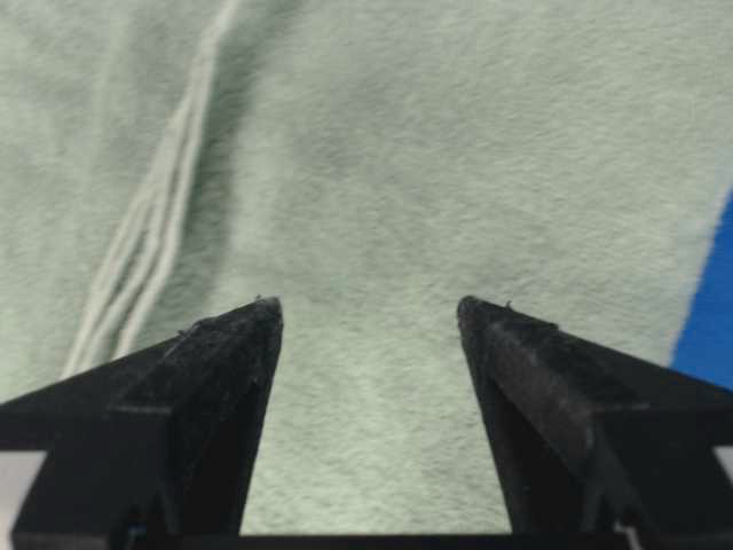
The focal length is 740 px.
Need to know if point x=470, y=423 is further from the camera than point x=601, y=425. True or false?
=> true
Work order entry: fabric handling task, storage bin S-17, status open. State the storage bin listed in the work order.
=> The storage bin listed is S-17.
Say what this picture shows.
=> The picture shows a close-up of pale green fabric seen between the open black fingers of a gripper, with a strip of blue at the right.
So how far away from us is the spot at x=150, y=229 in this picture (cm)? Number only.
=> 23.6
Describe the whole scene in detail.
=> A pale green, soft-looking fabric fills most of the view, with raised, pale cord-like ridges running diagonally on the left. Two black gripper fingers reach in from the lower corners with an open gap between them. A patch of bright blue shows at the right edge.
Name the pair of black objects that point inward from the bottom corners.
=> Gripper fingers
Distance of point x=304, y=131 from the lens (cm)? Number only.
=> 23.1
